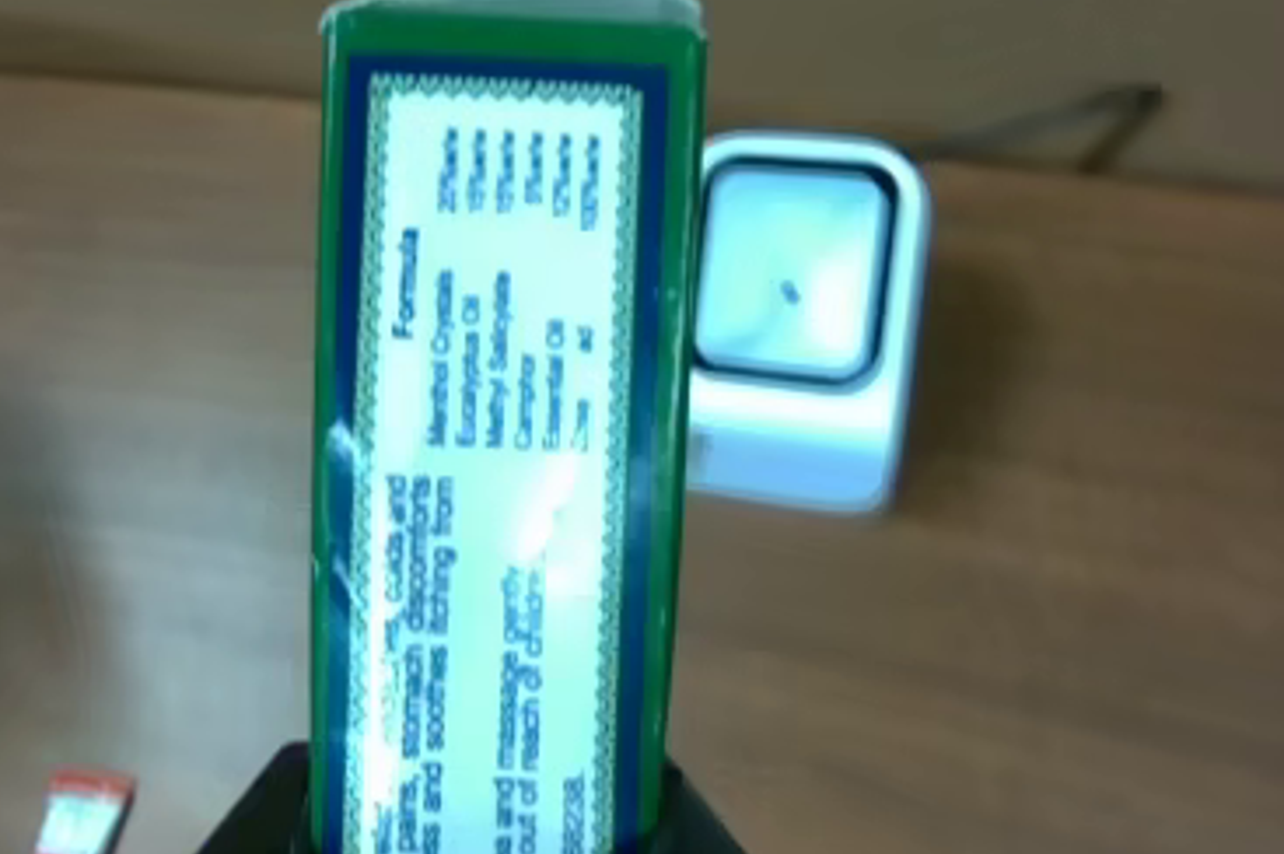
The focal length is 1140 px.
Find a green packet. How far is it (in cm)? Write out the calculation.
Location: (509, 176)
Endpoints: (318, 490), (681, 502)
Apparent size = √((681 − 318)² + (502 − 490)²) = 363 px
Real size ≈ 2.5 cm
Distance = focal length × real size / apparent size = 1140 × 2.5 / 363 = 7.9 cm
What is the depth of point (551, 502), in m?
0.076
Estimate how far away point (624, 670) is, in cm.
7.7
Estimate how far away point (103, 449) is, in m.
0.536
